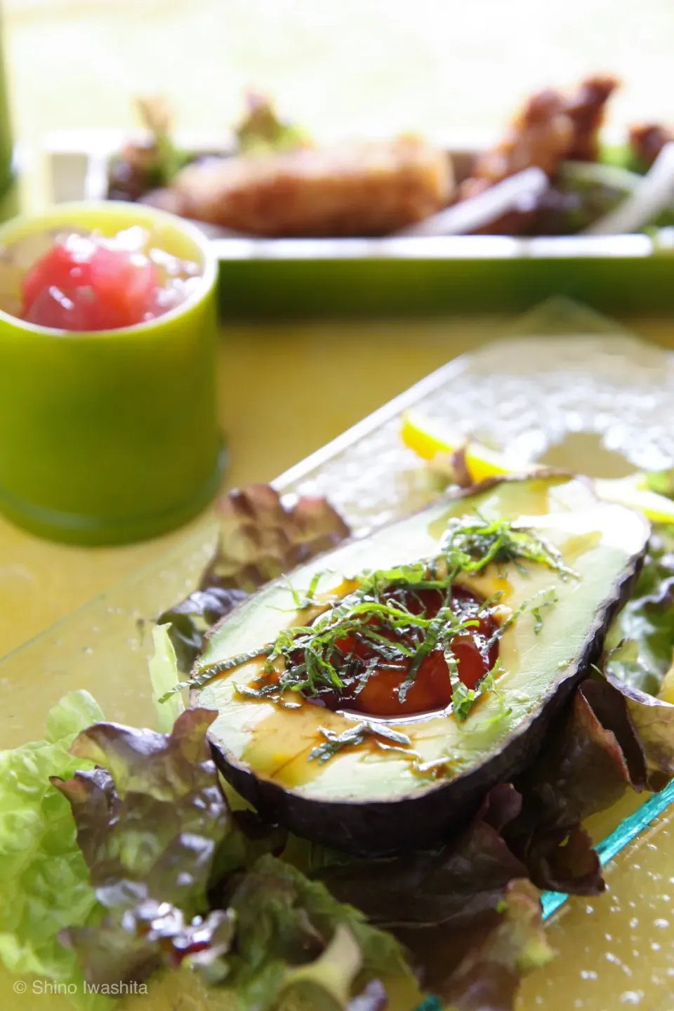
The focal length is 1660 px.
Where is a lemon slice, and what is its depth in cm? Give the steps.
Location: (450, 443)
Edge pixels: (401, 425), (529, 469)
Size in pixels = √((529 - 401)² + (469 - 425)²) = 135 px
Real size ≈ 3.3 cm
Depth = focal length · real size / size in pixels = 1660 · 3.3 / 135 = 40.6 cm
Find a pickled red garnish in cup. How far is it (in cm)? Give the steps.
Location: (103, 281)
Edge pixels: (22, 289), (198, 273)
Size in pixels = √((198 - 22)² + (289 - 273)²) = 177 px
Real size ≈ 4.1 cm
Depth = focal length · real size / size in pixels = 1660 · 4.1 / 177 = 38.5 cm
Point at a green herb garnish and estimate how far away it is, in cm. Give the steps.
Location: (394, 620)
Edge pixels: (176, 689), (554, 547)
Size in pixels = √((554 - 176)² + (689 - 547)²) = 404 px
Real size ≈ 8.1 cm
Depth = focal length · real size / size in pixels = 1660 · 8.1 / 404 = 33.3 cm
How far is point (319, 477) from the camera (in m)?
0.408
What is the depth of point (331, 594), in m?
0.344
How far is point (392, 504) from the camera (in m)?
0.405
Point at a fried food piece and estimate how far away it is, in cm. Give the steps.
Location: (320, 190)
Edge pixels: (181, 198), (452, 182)
Size in pixels = √((452 - 181)² + (198 - 182)²) = 271 px
Real size ≈ 8.0 cm
Depth = focal length · real size / size in pixels = 1660 · 8.0 / 271 = 49.0 cm
